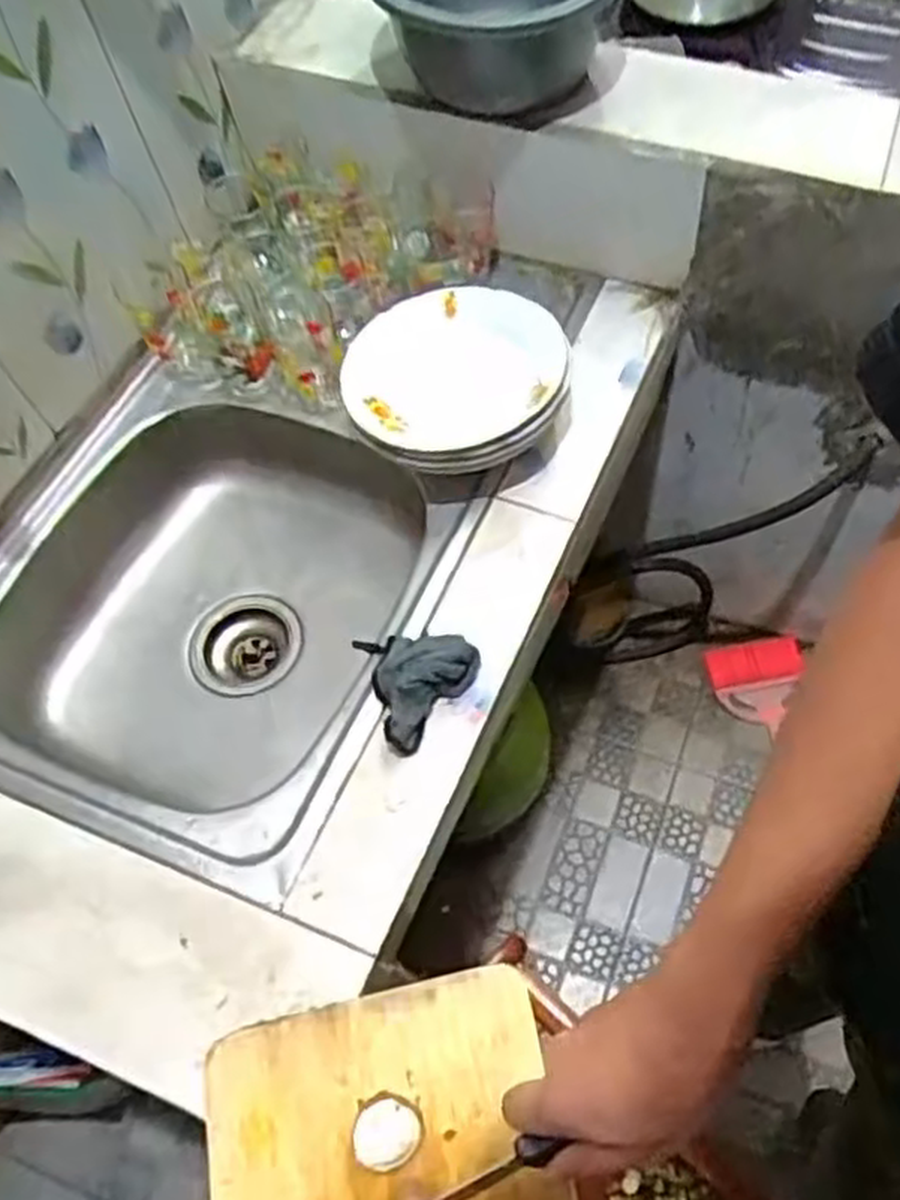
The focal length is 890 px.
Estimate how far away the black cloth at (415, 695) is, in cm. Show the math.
Edge pixels: (354, 648), (477, 648)
True size ≈ 9.8 cm
Apparent size = 477 - 354 = 123 px
Distance from the camera = focal length * true size / apparent size = 890 * 9.8 / 123 = 70.9 cm
